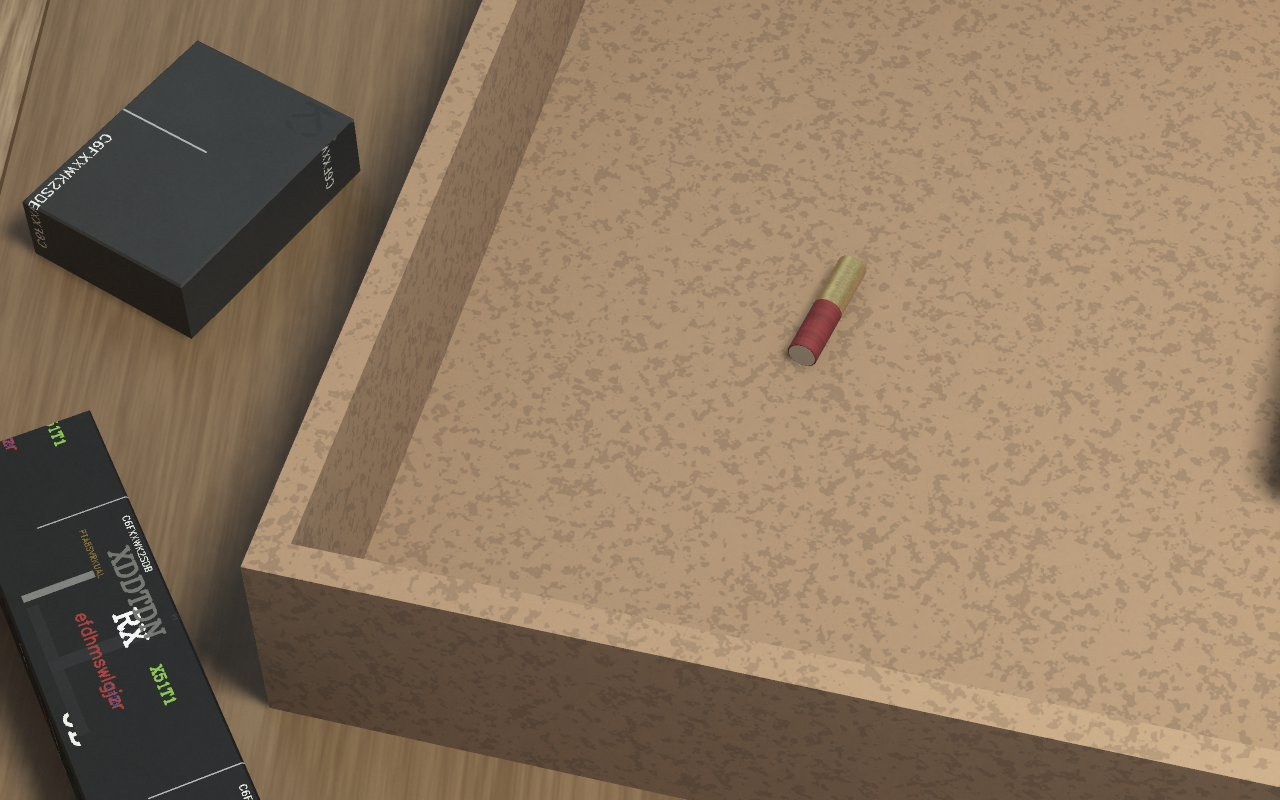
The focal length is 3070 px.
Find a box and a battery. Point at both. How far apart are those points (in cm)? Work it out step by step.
Box: pixel (193, 188), depth ≈ 105.5 cm
Battery: pixel (827, 310), depth ≈ 103.5 cm
Difference in the image plane ≈ 22.1 cm
Depth difference = 105.5 - 103.5 = 2.0 cm
Distance = sqrt(difference in the image plane^2 + depth difference^2) = sqrt(22.1^2 + 2.0^2) = 22.2 cm
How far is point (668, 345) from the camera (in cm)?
104.0
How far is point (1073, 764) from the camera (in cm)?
86.1
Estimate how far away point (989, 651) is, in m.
0.959
